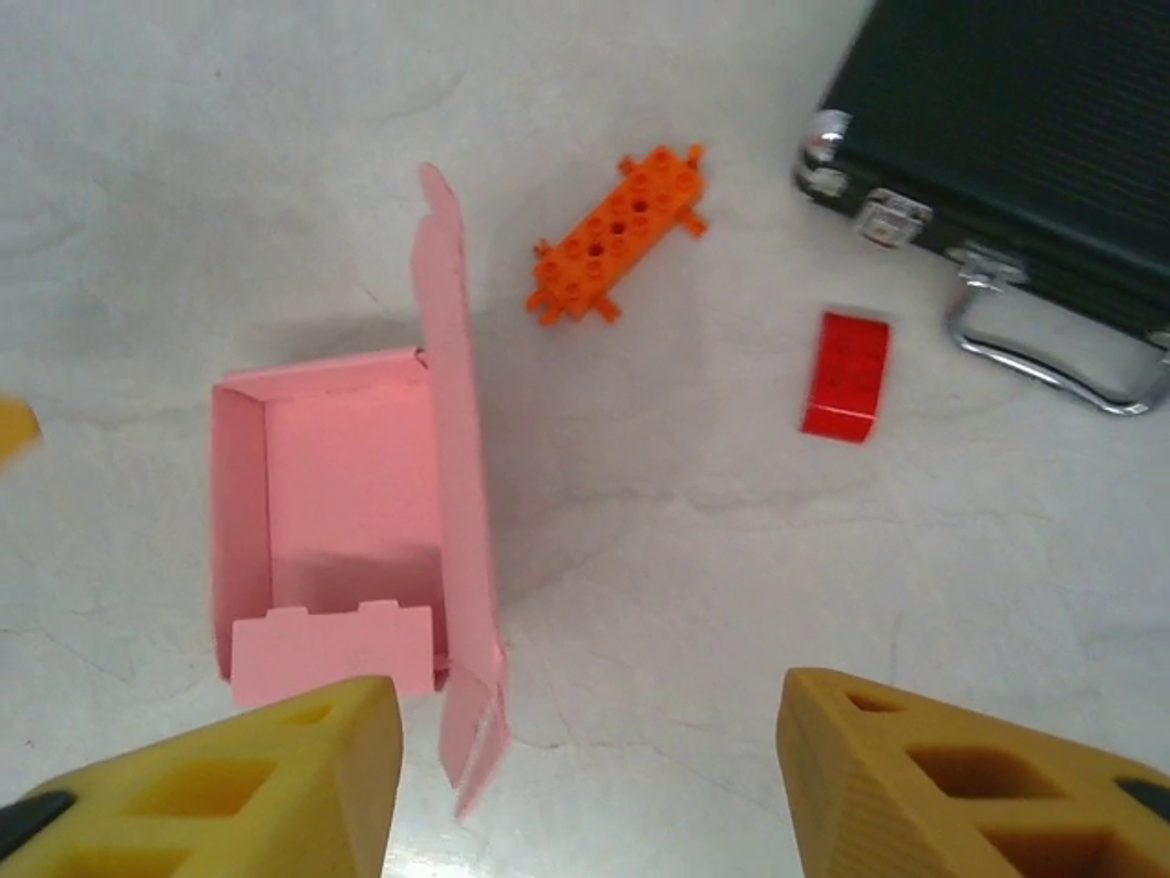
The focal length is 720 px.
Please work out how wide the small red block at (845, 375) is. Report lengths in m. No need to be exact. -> 0.03 m.
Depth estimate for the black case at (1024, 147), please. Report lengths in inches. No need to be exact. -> 12 in.
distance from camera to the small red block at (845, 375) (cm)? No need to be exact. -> 34 cm.
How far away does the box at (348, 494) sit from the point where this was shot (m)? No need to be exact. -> 0.38 m.
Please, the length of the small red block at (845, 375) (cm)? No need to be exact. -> 6 cm.
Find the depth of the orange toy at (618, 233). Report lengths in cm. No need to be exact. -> 37 cm.
